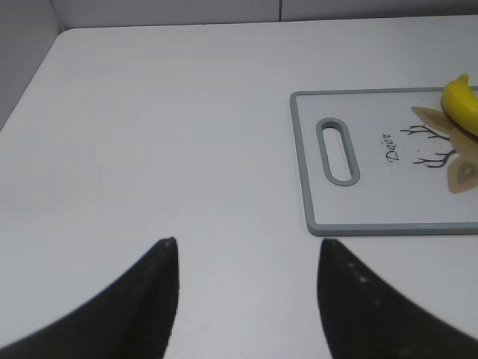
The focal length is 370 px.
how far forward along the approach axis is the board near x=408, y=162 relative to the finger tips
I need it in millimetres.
It's 303 mm.
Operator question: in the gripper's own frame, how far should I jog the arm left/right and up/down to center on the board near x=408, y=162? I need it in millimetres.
In the gripper frame, pointing the fingers straight at the board near x=408, y=162 calls for a shift of 191 mm to the right and 71 mm down.
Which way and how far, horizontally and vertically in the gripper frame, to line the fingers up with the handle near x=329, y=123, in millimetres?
The in-plane displacement from the gripper axis to the handle near x=329, y=123 amounts to 111 mm to the right and 39 mm down.
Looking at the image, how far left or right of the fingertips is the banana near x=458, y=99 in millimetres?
Roughly 263 mm to the right for the banana near x=458, y=99.
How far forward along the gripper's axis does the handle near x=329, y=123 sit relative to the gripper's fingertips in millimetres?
Still 365 mm.
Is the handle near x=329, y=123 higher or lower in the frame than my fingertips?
In the frame, the handle near x=329, y=123 appears higher than the fingertips.
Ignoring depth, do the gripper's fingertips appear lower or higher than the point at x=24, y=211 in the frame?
In the frame, the gripper's fingertips appear lower than the point at x=24, y=211.
